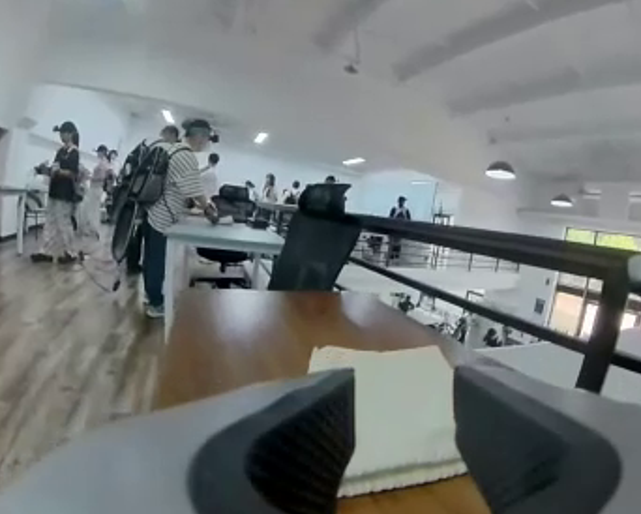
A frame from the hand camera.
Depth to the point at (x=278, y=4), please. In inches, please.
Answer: 112.4 in
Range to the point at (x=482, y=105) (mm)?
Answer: 3906 mm
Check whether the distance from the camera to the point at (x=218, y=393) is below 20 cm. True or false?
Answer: false
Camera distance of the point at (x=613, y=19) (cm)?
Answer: 130.4 cm
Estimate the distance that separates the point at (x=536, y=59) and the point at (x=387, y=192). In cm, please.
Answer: 363.6 cm
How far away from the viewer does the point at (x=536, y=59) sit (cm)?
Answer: 250.0 cm
